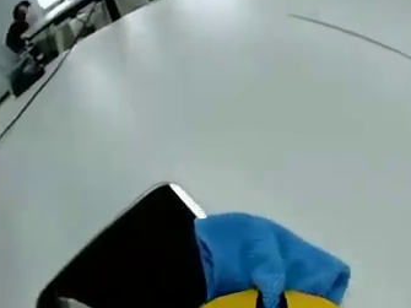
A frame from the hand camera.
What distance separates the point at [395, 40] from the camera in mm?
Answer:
~266 mm.
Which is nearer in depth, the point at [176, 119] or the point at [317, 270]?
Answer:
The point at [317, 270].
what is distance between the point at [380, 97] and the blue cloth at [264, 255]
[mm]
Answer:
~191 mm.
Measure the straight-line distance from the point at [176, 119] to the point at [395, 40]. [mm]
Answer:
~314 mm.
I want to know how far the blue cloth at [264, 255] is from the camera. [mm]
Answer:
~113 mm.
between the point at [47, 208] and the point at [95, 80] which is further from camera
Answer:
The point at [95, 80].
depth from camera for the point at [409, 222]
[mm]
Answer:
~122 mm.
